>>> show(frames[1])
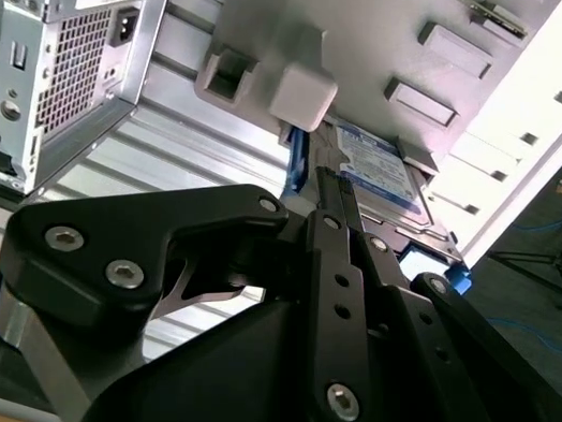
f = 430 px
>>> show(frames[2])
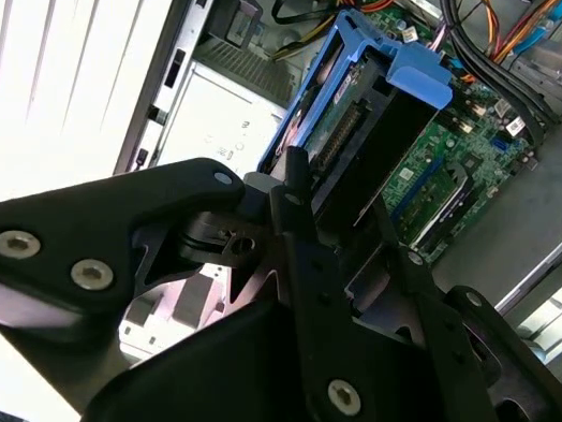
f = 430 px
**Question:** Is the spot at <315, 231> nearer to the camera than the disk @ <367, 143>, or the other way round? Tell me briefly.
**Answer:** I'd say the spot at <315, 231>.

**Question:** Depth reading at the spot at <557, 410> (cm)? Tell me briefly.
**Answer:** It's roughly 8.7 cm from the lens.

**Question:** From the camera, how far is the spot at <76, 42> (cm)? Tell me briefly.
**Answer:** It's 44.7 cm away.

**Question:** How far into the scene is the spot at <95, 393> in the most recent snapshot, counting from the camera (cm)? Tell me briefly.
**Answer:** That's 6.5 cm.

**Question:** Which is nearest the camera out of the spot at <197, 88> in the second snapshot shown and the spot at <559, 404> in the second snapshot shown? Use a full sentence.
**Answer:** The nearer one is the spot at <559, 404> in the second snapshot shown.

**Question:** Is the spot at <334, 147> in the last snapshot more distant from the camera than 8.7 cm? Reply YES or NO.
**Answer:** YES

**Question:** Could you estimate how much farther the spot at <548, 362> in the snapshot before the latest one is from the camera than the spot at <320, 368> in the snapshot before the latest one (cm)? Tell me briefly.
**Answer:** Close to 154.6 cm.

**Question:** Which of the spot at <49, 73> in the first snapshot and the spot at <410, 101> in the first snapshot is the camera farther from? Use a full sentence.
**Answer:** The spot at <410, 101> in the first snapshot is the farther one.

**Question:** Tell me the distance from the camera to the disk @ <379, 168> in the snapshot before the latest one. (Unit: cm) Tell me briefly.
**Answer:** 29.1 cm from the camera.

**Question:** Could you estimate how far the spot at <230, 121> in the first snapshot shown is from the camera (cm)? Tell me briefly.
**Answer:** Depth: 37.1 cm.

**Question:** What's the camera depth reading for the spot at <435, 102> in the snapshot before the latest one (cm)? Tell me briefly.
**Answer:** The depth is 33.3 cm.

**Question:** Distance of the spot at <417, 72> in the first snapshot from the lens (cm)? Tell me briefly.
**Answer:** 32.8 cm.

